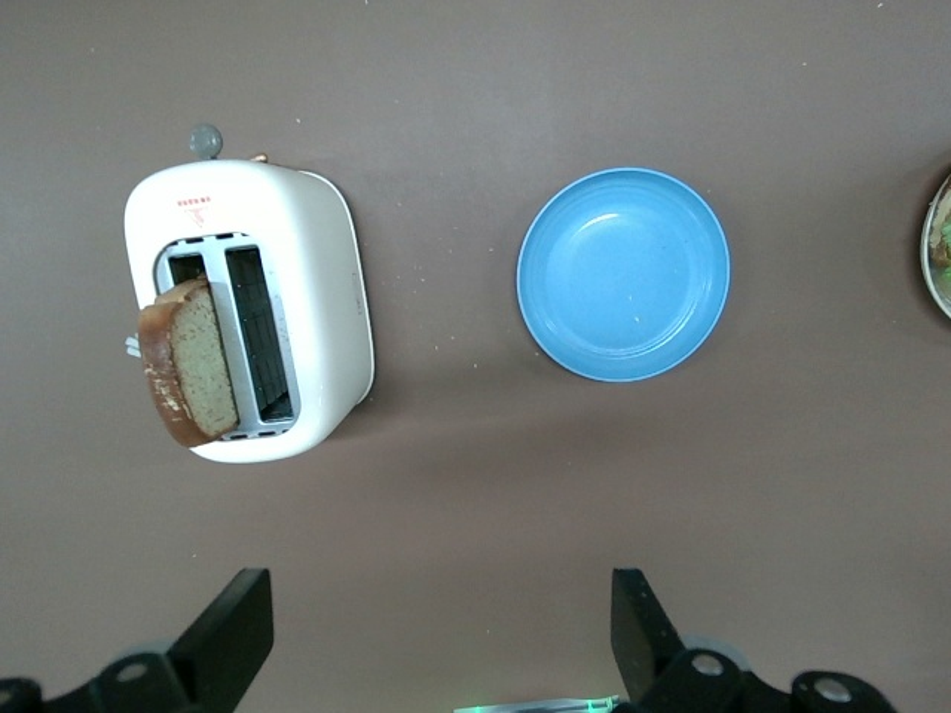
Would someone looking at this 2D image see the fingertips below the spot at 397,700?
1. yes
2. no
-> 2.
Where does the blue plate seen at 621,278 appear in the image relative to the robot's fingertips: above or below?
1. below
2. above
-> 2.
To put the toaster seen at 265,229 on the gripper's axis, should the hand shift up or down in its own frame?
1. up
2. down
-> 1.
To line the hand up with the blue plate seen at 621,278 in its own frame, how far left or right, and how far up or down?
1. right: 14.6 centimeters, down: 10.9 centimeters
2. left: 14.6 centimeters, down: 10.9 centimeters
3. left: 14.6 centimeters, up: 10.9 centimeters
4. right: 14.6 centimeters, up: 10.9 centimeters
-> 4.
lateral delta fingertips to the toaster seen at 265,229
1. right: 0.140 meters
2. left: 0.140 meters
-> 2.
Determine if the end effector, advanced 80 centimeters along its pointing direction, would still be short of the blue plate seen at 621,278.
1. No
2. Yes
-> 1.
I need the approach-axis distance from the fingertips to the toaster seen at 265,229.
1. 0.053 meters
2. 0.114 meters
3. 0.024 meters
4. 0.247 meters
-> 4.
